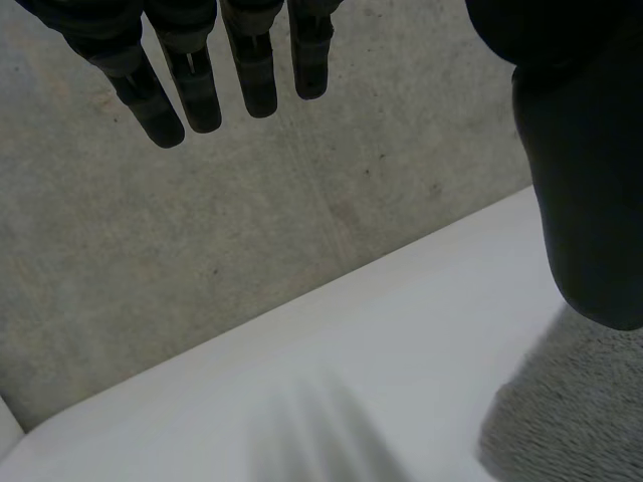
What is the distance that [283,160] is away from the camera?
0.652 metres

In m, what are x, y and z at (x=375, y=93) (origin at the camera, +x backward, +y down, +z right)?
(-0.678, -0.260, 0.091)

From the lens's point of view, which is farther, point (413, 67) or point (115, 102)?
point (413, 67)

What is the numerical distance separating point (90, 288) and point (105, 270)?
0.116 ft

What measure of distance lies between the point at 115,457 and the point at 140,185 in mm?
376

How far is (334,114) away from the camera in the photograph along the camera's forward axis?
66.5 centimetres

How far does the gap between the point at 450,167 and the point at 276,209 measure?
33.1 cm

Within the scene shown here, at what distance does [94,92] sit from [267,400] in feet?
1.661

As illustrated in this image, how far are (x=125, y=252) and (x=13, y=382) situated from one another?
0.251m

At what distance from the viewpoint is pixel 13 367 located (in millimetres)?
584

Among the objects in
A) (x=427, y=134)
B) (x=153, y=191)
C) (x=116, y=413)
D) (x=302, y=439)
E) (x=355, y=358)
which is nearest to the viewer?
(x=302, y=439)

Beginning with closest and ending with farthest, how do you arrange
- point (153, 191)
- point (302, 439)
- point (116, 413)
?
point (302, 439) < point (116, 413) < point (153, 191)

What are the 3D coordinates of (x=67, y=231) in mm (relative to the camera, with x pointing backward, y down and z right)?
(-584, -19, -380)

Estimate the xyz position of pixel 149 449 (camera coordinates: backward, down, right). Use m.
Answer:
(-0.387, 0.203, -0.172)

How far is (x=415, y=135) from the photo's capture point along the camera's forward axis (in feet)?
2.309

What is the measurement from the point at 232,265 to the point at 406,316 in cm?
32.2

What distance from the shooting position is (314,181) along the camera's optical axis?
668 millimetres

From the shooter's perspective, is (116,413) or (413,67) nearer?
(116,413)

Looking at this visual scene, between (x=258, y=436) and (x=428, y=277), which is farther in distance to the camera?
(x=428, y=277)

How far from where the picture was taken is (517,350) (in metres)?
0.298

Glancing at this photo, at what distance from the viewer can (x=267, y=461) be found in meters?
0.299

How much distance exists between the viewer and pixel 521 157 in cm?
76.2

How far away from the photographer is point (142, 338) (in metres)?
0.625
